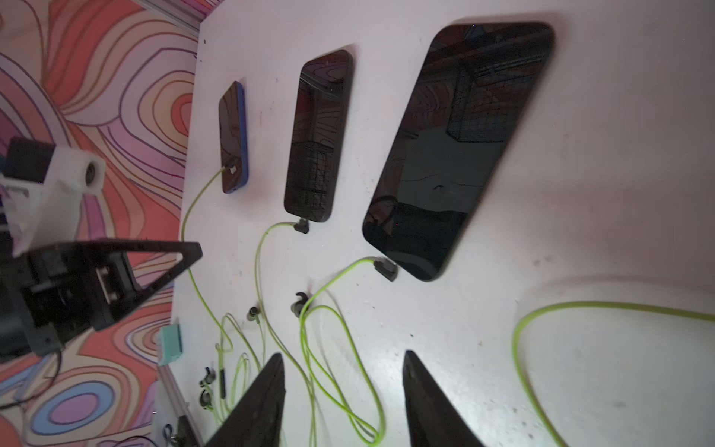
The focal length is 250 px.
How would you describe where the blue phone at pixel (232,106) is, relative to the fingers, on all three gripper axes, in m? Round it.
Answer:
left: 0.18, up: 0.07, forward: 0.35
